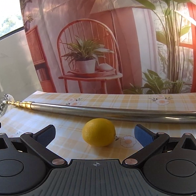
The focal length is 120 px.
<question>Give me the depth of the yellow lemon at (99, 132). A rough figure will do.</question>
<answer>20 centimetres.</answer>
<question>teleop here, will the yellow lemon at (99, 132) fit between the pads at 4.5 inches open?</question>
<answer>Yes.</answer>
